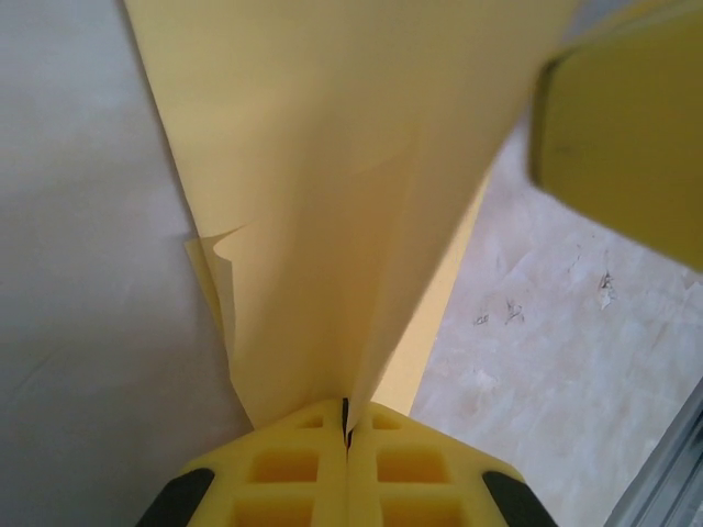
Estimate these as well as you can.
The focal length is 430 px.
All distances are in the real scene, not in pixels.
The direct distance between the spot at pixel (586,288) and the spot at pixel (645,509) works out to 14.3 centimeters.
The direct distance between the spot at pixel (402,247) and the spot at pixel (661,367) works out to 19.5 centimeters.
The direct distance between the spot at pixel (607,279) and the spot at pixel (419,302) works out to 10.9 centimeters.
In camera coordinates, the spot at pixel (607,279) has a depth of 17.1 centimeters.
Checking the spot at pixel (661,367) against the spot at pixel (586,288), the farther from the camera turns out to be the spot at pixel (661,367).
